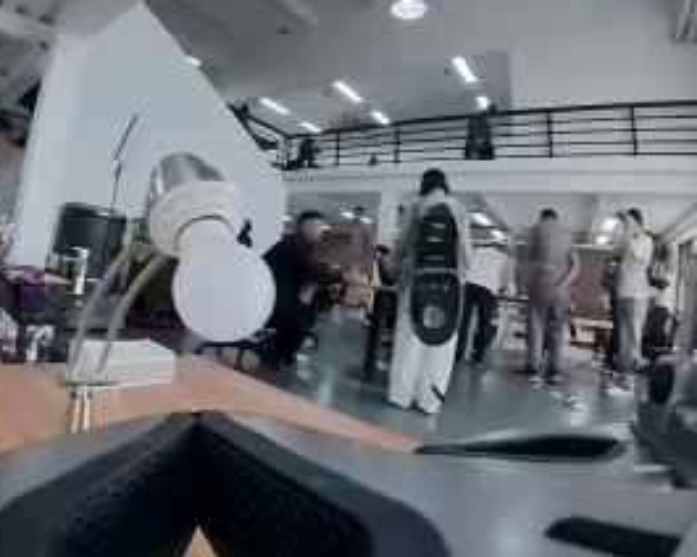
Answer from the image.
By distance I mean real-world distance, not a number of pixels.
distance from the point at column 437, row 11 to the point at column 151, row 101 is roughly 6.18 metres
The picture puts the point at column 498, row 72 at a depth of 7.69 metres.
The camera sees the point at column 282, row 411 at a depth of 1.02 metres.
The camera depth at the point at column 159, row 72 is 3.93 metres.
Along the camera's viewing axis, the point at column 543, row 80 is 6.64 metres out.
Of the point at column 437, row 11 and the point at column 151, row 101, the one farther from the camera is the point at column 437, row 11.
The point at column 282, row 411 and the point at column 314, row 358 sit about 2.96 metres from each other.
The point at column 543, row 80 and the point at column 498, row 72 sit about 1.32 metres from each other.
